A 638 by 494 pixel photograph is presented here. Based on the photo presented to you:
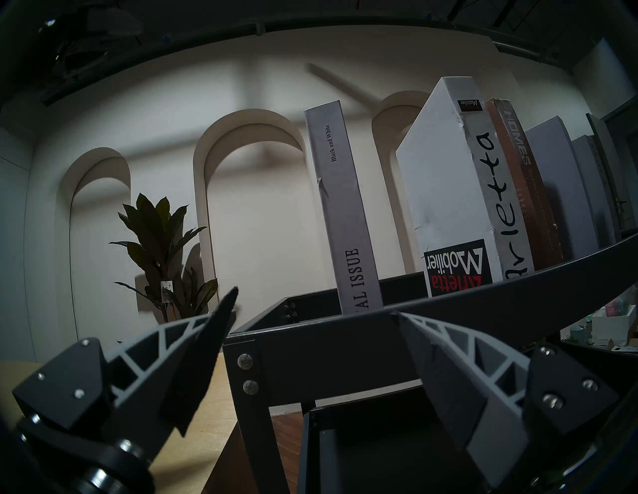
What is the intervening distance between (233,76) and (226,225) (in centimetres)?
116.6

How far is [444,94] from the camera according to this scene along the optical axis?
22.6 centimetres

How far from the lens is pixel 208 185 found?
1.797 metres

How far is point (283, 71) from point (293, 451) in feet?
8.222

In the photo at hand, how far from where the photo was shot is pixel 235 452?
253mm

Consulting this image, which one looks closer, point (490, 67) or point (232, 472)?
point (232, 472)

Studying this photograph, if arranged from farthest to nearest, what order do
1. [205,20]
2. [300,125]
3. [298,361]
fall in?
[205,20], [300,125], [298,361]

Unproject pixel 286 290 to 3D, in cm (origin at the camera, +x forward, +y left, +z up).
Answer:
(171.4, 20.6, -30.3)

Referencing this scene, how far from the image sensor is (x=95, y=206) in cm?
173.4

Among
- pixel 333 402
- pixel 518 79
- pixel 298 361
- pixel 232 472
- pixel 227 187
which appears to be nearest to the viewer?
pixel 298 361

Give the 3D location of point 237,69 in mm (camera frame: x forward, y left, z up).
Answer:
(1732, 613, 1409)

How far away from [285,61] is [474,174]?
212.6 cm

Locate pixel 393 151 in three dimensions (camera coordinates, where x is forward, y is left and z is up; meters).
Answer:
(1.886, -0.623, 0.776)

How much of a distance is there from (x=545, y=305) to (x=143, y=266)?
5.314ft

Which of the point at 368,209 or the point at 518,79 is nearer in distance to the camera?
the point at 368,209

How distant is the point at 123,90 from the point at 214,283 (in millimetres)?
1884

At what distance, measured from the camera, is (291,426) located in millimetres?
1371

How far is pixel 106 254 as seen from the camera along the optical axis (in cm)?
168.4

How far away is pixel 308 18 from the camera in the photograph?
70.52 inches

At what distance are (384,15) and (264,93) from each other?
1420 millimetres

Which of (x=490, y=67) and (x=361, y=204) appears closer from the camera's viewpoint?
(x=361, y=204)

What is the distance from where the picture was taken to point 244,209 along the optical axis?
1.782 meters

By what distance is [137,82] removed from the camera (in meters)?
1.697
